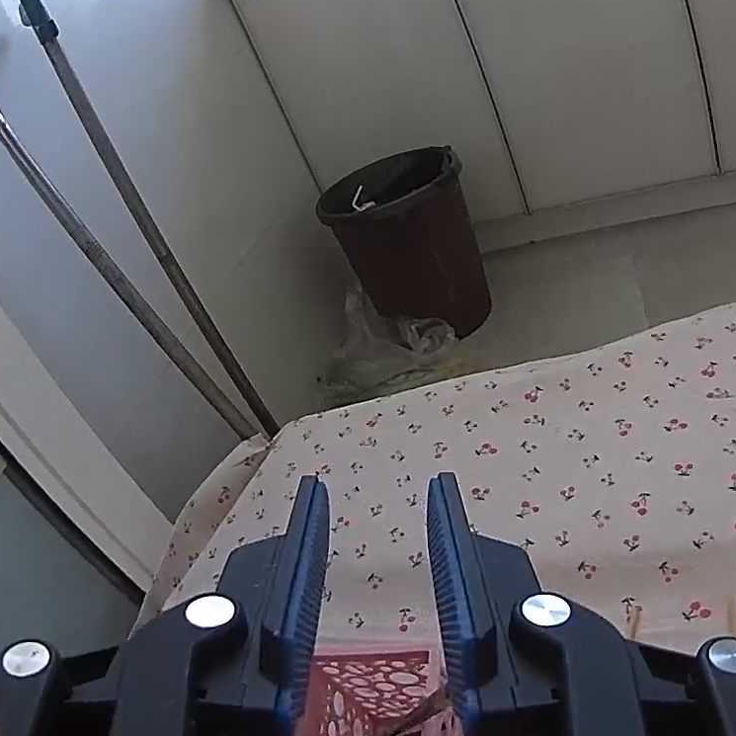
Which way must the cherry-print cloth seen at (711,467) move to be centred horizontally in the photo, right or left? left
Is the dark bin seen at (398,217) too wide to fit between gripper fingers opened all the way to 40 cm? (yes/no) no
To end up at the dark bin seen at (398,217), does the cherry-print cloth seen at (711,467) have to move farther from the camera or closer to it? farther
